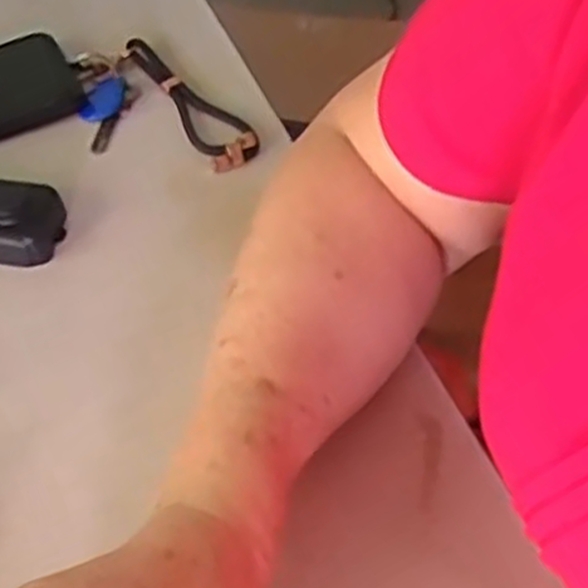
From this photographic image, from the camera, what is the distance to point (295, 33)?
5.595 ft

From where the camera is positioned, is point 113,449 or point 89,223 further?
point 89,223

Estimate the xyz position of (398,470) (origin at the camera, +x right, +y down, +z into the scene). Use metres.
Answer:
(0.046, 0.079, 0.396)

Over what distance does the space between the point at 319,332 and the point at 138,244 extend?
15.8 centimetres

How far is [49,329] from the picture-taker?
1.458 ft

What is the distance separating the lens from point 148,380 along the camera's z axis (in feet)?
1.40

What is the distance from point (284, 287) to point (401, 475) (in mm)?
101

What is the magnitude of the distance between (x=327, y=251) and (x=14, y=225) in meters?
0.18

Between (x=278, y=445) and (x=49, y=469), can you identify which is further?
(x=49, y=469)

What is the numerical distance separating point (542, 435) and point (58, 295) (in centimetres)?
27.4

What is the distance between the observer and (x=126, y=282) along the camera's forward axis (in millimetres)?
466

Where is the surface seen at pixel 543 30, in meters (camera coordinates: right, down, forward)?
(0.081, -0.086, 0.306)

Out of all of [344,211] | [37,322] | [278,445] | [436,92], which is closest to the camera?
[278,445]

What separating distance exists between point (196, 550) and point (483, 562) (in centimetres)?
14.8

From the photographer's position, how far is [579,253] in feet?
0.91

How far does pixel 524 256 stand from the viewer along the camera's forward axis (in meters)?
0.29

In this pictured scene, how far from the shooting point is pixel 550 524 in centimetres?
27.3

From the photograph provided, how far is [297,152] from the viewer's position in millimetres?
435

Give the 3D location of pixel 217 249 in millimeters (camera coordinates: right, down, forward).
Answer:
(-41, -24, 474)

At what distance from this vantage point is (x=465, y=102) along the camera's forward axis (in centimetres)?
34.9

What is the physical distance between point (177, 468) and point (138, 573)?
0.06 m

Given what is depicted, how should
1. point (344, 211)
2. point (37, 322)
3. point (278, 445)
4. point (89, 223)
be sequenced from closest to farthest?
1. point (278, 445)
2. point (344, 211)
3. point (37, 322)
4. point (89, 223)

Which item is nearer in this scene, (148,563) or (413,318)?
(148,563)
